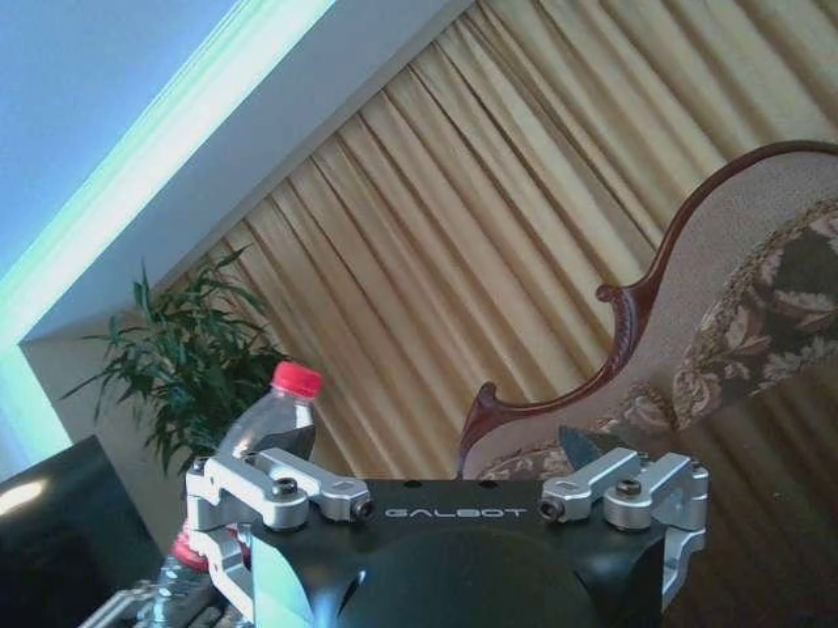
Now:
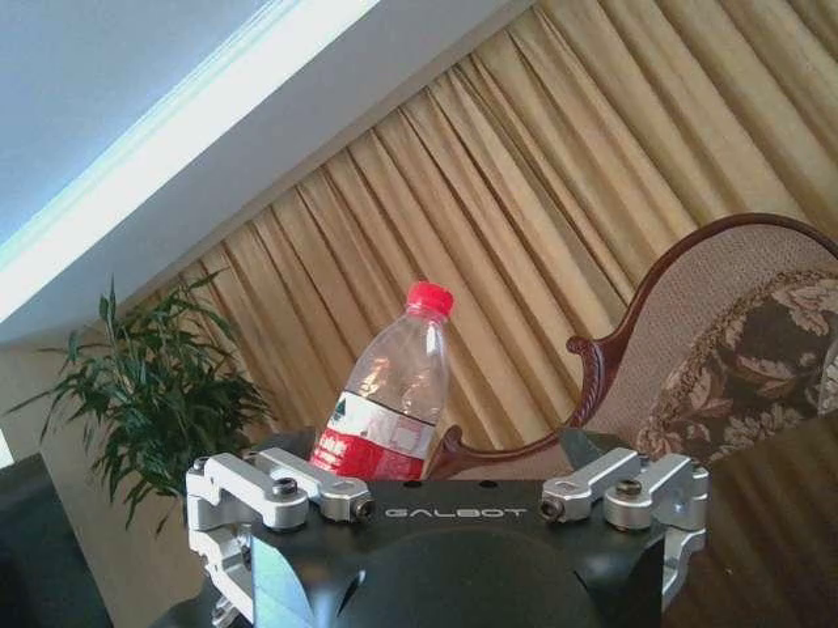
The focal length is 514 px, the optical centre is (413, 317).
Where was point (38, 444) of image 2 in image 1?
[93, 426]
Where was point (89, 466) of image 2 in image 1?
[142, 444]
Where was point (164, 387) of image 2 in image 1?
[203, 365]
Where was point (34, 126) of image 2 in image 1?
[52, 118]
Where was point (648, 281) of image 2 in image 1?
[677, 223]
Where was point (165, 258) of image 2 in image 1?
[190, 239]
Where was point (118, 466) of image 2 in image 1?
[168, 442]
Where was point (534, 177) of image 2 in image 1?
[553, 124]
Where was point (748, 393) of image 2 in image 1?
[787, 328]
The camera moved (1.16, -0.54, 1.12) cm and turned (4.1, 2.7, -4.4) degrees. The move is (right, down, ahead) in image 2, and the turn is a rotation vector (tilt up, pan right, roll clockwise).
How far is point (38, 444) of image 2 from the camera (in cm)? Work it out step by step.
In image 1: (93, 426)
Lens distortion: small
Without the rotation = (93, 426) rotated by (-4.1, -2.7, 4.4) degrees = (43, 442)
Disparity in x = 43 - 38 = 5 px, too small to triangulate
Depth ≈ 232.3 cm
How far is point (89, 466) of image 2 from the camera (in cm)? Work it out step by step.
In image 1: (142, 444)
Lens distortion: small
Without the rotation = (142, 444) rotated by (-4.1, -2.7, 4.4) degrees = (94, 465)
Disparity in x = 94 - 89 = 5 px, too small to triangulate
Depth ≈ 250.5 cm
